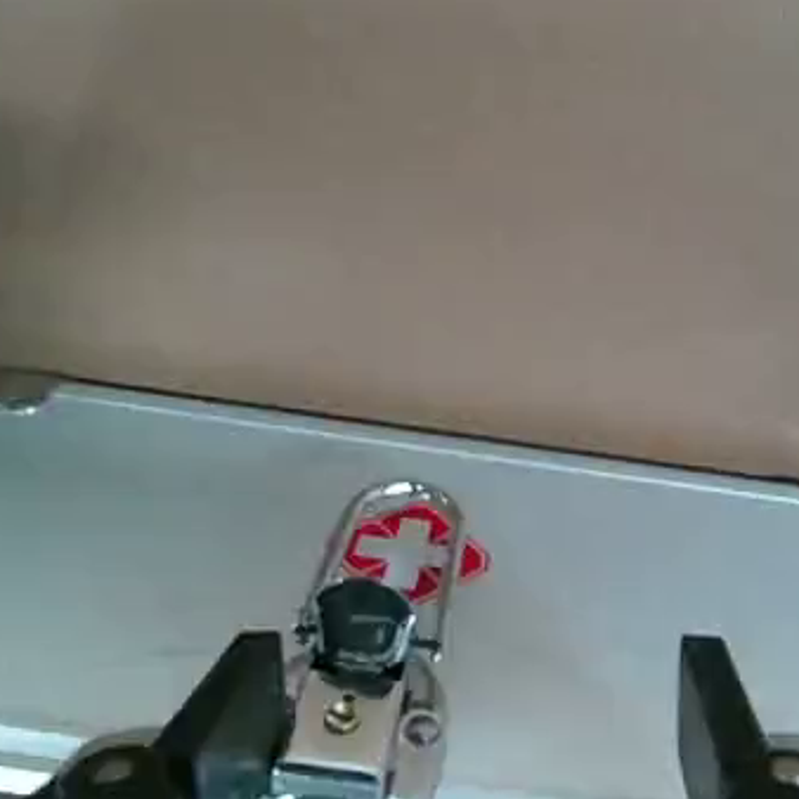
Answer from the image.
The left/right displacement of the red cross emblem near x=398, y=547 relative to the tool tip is 2.2cm to the left.
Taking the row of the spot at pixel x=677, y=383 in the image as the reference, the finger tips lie below it.
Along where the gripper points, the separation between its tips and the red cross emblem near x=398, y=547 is 4.3cm.
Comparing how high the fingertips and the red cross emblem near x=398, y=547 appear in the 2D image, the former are lower.
